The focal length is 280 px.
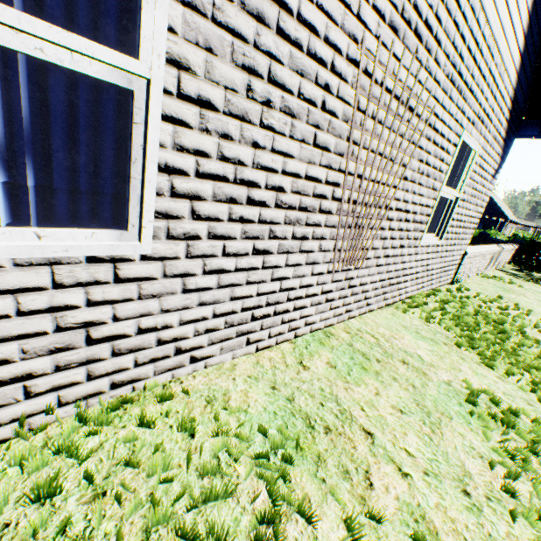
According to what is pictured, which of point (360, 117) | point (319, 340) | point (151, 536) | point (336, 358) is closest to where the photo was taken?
point (151, 536)

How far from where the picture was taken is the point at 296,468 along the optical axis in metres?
1.42

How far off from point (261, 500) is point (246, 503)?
7cm

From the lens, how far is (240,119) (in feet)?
5.16

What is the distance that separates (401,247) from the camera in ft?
12.6

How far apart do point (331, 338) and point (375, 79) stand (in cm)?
236

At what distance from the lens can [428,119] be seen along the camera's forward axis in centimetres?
296

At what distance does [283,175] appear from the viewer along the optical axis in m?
1.94

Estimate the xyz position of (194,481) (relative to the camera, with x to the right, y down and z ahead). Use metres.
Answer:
(-0.33, 0.93, 1.23)

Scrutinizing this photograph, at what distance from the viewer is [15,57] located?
1.15 meters

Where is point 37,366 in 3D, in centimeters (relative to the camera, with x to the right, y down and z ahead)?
(-113, 46, 134)

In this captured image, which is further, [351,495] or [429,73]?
[429,73]

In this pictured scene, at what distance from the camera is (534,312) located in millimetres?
5938

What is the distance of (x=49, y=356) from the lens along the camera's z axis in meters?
1.36

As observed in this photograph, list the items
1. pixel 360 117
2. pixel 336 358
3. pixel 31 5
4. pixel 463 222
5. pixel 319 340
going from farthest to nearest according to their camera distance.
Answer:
pixel 463 222
pixel 319 340
pixel 336 358
pixel 360 117
pixel 31 5

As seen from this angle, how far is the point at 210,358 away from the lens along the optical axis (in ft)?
6.98

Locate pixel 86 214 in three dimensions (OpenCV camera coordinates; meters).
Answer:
(-1.04, -0.31, 1.56)

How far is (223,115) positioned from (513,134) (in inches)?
260

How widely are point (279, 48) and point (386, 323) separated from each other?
3.25 meters

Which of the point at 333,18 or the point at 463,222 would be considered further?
the point at 463,222

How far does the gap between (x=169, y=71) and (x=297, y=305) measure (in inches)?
78.5

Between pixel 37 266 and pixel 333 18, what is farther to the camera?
pixel 333 18

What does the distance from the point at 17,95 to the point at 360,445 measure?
2482mm
